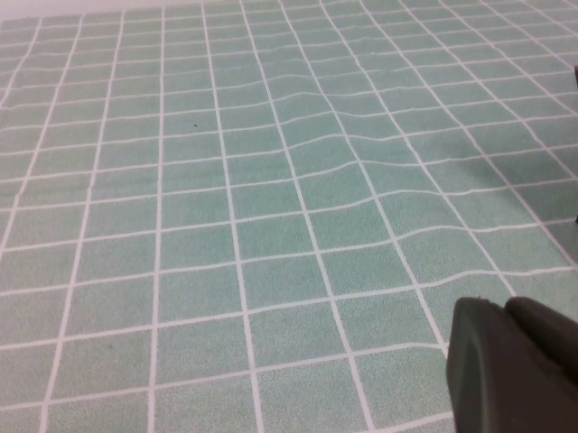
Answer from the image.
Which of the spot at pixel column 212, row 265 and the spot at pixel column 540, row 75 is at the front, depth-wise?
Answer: spot at pixel column 212, row 265
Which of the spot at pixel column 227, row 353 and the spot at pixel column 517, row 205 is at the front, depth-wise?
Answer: spot at pixel column 227, row 353
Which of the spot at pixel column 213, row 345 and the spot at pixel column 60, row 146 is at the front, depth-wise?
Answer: spot at pixel column 213, row 345
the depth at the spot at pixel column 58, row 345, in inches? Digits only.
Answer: 10.4
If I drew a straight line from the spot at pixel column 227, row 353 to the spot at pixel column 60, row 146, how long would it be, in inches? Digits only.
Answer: 9.5
